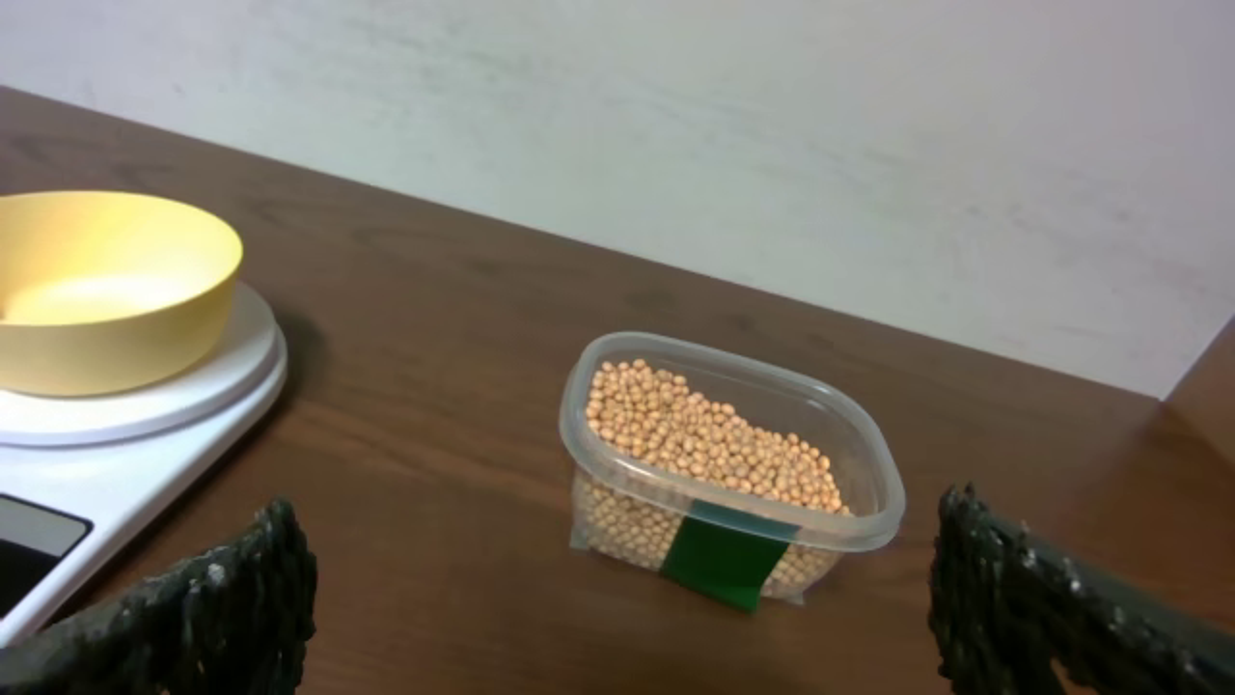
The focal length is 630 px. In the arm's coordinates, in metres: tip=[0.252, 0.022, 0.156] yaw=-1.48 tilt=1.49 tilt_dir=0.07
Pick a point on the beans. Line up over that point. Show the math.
Beans: at (705, 435)
Going straight down, the gripper lands: below the picture
Error right in the picture: about 0.069 m
Error up in the picture: about 0.188 m
Picture right, in the arm's axes = (cos(yaw), sin(yaw)) = (cos(-1.48), sin(-1.48)) = (0.091, -0.996)
Picture up, in the arm's axes = (-sin(yaw), cos(yaw)) = (0.996, 0.091)
Move = error right * picture right + error up * picture up = 0.069 * (0.091, -0.996) + 0.188 * (0.996, 0.091) = (0.194, -0.052) m
Target = tip + move = (0.252, 0.022) + (0.194, -0.052) = (0.446, -0.030) m
Length of the move = sqrt(0.194^2 + (-0.052)^2) = 0.201 m
Already lined up (within 0.02 m)? 0.201 >= 0.02, so no
